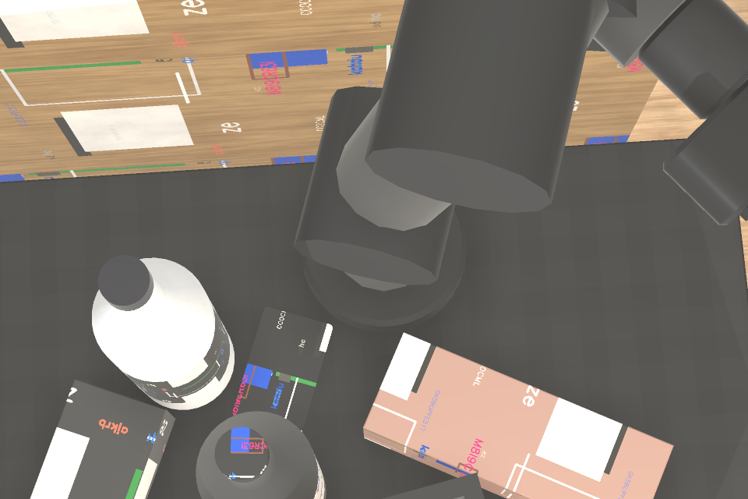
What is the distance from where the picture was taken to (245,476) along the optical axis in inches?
37.49

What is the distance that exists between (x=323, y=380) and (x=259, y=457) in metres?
0.314

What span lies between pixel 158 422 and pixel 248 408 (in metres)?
0.084

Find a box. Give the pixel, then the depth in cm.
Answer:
(507, 431), 118.7 cm

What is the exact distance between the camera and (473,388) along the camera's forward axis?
3.915ft

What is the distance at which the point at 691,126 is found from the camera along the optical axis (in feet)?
6.773

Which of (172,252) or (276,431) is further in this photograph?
(172,252)

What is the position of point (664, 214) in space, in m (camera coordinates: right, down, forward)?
(0.221, -0.026, 1.293)

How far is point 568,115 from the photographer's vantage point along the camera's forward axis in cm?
83.6

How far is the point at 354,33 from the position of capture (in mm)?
1467

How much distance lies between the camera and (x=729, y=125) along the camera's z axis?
0.898 meters

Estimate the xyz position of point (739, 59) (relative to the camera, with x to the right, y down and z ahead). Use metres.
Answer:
(0.195, -0.101, 0.904)

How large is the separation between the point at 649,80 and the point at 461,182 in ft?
2.815

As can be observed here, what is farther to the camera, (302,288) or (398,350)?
(302,288)

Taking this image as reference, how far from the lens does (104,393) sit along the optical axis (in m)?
1.207

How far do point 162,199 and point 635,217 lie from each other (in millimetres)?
362

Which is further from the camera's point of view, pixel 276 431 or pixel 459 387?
pixel 459 387

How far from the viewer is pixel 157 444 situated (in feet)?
3.983
